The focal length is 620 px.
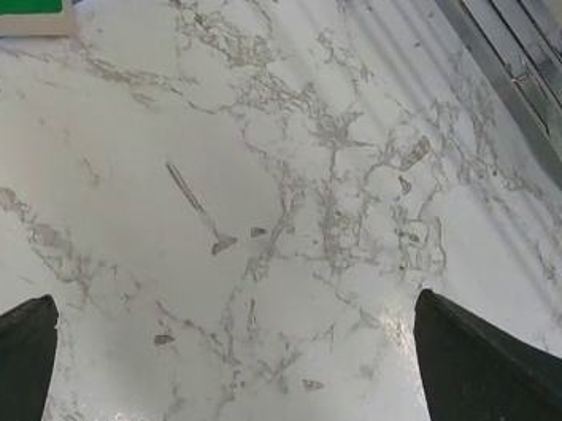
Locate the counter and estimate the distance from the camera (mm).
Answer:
[246,166], 362 mm

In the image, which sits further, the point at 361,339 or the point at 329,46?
the point at 329,46

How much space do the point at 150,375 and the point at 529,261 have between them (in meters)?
0.23

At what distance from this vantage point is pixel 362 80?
1.261 ft

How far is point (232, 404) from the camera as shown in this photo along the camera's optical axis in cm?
33.2

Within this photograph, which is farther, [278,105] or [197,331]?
[278,105]

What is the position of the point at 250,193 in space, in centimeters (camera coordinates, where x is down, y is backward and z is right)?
(-1.0, -35.9, -1.8)

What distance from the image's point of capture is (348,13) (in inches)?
15.47

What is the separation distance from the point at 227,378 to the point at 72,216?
0.12 meters

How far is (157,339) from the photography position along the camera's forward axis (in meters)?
0.33

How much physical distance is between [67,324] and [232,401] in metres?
0.10

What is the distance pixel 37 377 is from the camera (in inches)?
5.16

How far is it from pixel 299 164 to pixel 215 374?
12.9 cm

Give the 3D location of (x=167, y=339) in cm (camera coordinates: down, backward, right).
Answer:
(7.0, -33.5, -6.2)

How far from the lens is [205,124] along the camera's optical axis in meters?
0.36

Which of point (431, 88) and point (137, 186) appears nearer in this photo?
point (137, 186)

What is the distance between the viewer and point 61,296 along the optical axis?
1.089ft

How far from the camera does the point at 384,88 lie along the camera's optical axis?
0.39 meters
